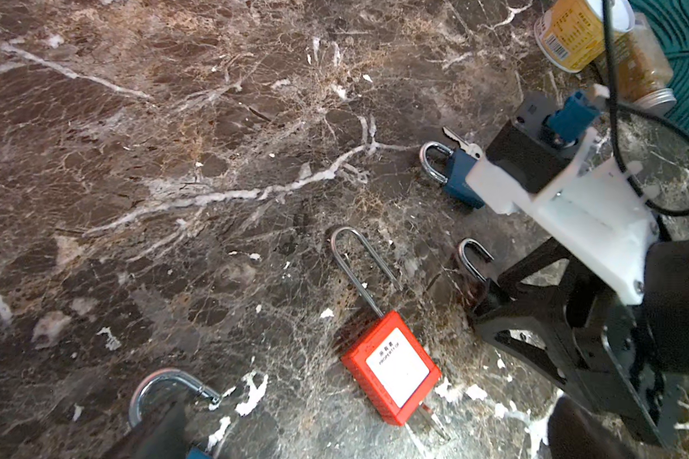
If the wrist turned the camera away from the blue padlock near (x=459, y=160), would it be turning left or right?
Left.
Rotating the picture 90 degrees counterclockwise, which would sit farther left, the blue padlock near (x=459, y=160) or the red padlock near (x=391, y=365)?
The blue padlock.
Which side edge of the image is the blue padlock near (x=459, y=160) not close to, left or right?
Left.
